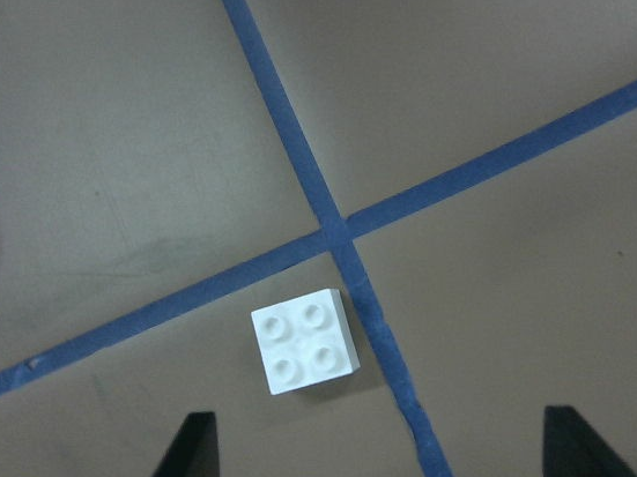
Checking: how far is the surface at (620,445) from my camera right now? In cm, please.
Somewhere near 18.8 centimetres.
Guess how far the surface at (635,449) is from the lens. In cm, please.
Roughly 18.7 centimetres.
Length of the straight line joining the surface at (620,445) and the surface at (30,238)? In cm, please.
approx 25.8 centimetres
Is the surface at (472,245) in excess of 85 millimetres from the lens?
yes
